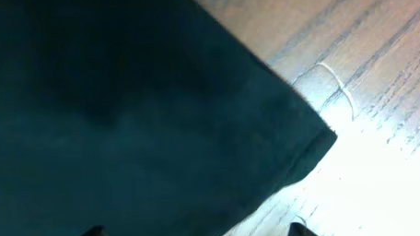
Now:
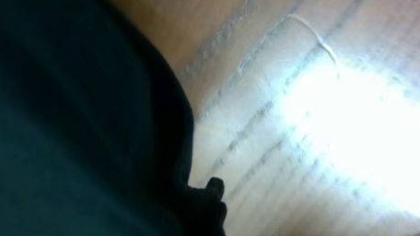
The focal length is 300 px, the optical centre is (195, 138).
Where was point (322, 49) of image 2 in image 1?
[342, 94]
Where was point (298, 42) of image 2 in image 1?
[324, 86]
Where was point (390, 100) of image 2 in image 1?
[396, 143]
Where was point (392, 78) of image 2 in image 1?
[398, 124]
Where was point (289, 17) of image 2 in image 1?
[318, 64]
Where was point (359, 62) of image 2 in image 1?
[372, 108]
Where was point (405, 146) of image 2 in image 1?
[407, 185]
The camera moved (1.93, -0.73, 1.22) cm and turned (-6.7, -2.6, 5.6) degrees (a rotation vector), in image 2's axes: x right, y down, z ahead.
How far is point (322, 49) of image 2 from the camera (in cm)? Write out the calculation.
Match in image 1: (342, 94)
Lens distortion: small
With the camera's turn undone = (342, 94) rotated by (6.7, 2.6, -5.6) degrees = (357, 40)
Shift in x = 357 - 322 = 35 px
Pixels from centre = 357 - 195 = 162 px
Depth = (focal length * move right - pixels from centre * move ahead) / shift = (300 * 1.93 - 162 * 1.22) / 35 = (579 - 197.64) / 35 = 381.36 / 35 = 10.9 cm
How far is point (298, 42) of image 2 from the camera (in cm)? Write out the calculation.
Match in image 1: (324, 86)
Lens distortion: small
With the camera's turn undone = (324, 86) rotated by (6.7, 2.6, -5.6) degrees = (337, 34)
Shift in x = 337 - 298 = 39 px
Pixels from centre = 337 - 195 = 142 px
Depth = (focal length * move right - pixels from centre * move ahead) / shift = (300 * 1.93 - 142 * 1.22) / 39 = (579 - 173.24) / 39 = 405.76 / 39 = 10.4 cm
